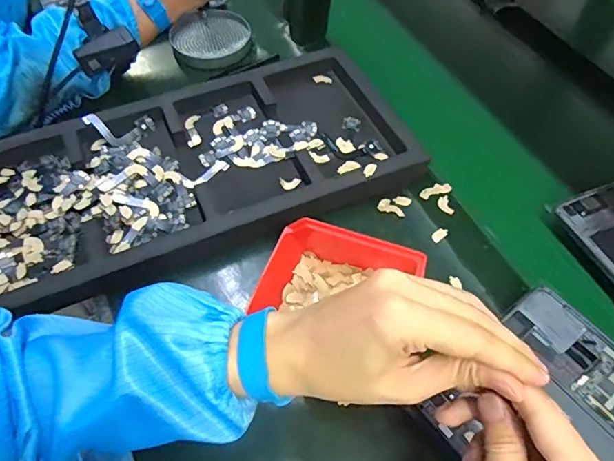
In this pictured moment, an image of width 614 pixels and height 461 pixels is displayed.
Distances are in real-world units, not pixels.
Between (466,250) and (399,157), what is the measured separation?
0.404 ft

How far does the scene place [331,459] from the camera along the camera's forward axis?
375 mm

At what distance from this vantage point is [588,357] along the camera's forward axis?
395 mm

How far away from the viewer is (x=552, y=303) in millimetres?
417

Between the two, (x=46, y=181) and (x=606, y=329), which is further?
(x=46, y=181)

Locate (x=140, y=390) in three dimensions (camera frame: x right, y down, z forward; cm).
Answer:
(-10.0, 9.6, 27.1)

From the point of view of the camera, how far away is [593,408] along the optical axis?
0.376 meters

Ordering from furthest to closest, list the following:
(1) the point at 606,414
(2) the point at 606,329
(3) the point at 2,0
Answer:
1. (3) the point at 2,0
2. (2) the point at 606,329
3. (1) the point at 606,414

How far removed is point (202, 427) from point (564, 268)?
40.1cm

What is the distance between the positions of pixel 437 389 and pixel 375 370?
0.039 meters

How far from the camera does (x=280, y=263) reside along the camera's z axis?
1.428ft

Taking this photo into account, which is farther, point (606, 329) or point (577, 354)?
point (606, 329)

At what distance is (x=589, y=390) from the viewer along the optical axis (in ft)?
1.254

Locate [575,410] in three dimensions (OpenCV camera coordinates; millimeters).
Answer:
(215, 144, 377)

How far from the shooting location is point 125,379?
270 mm

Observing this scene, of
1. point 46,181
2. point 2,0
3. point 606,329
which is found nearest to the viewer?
point 606,329

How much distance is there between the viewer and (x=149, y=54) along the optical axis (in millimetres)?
677

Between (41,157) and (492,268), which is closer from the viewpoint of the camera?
(492,268)

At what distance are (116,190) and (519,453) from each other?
43.4 cm

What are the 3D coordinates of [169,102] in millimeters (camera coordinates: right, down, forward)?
(-170, -158, 559)

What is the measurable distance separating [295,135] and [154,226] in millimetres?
198

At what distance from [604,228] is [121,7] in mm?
607

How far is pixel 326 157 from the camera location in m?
0.534
